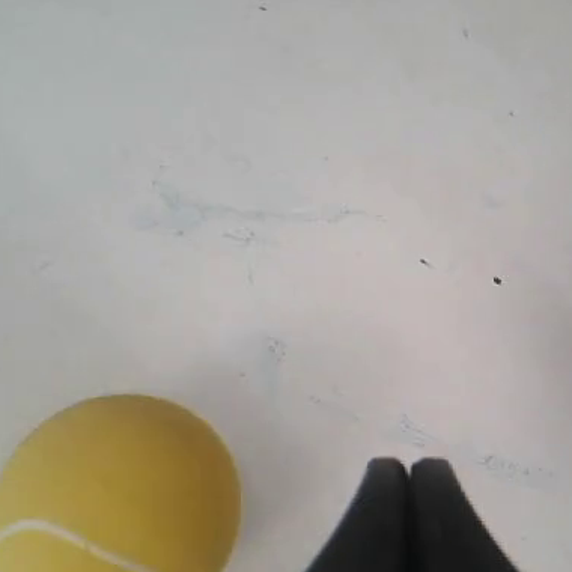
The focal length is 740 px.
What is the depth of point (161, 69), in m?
0.331
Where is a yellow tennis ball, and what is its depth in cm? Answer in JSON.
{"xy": [113, 517], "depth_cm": 15.7}
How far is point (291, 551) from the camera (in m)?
0.232
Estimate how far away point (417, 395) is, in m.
0.293
